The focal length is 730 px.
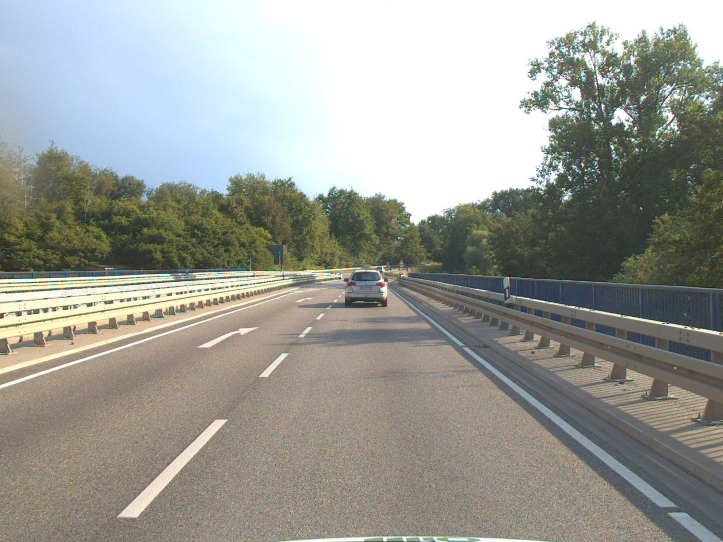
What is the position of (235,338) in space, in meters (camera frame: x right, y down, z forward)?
(-2.63, 1.34, 15.37)

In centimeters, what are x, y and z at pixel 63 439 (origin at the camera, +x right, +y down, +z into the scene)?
(-266, 144, 660)

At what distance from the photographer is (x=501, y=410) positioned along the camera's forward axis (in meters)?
7.85

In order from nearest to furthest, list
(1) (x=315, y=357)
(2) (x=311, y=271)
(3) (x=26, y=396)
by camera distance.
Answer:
(3) (x=26, y=396) < (1) (x=315, y=357) < (2) (x=311, y=271)

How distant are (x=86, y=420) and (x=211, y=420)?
126 centimetres

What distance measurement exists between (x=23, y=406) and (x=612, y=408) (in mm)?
6317

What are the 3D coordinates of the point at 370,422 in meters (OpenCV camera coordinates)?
(0.10, 1.44, 7.31)

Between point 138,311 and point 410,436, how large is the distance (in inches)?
667

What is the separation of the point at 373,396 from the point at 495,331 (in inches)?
313

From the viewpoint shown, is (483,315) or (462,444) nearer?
(462,444)

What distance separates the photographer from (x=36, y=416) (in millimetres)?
7568

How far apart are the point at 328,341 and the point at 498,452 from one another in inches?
353

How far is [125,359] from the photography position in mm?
11931

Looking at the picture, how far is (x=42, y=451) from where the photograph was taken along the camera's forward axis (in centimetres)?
612

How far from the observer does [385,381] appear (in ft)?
32.5

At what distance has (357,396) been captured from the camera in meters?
8.81

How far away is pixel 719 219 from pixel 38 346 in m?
25.4

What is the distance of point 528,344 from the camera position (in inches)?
528

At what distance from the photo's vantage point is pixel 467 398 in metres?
8.66

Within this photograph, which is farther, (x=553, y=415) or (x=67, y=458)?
(x=553, y=415)

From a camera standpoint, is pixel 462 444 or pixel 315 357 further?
pixel 315 357

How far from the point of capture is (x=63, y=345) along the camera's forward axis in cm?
1330

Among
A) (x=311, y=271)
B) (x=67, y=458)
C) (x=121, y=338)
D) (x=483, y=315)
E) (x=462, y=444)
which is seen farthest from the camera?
(x=311, y=271)
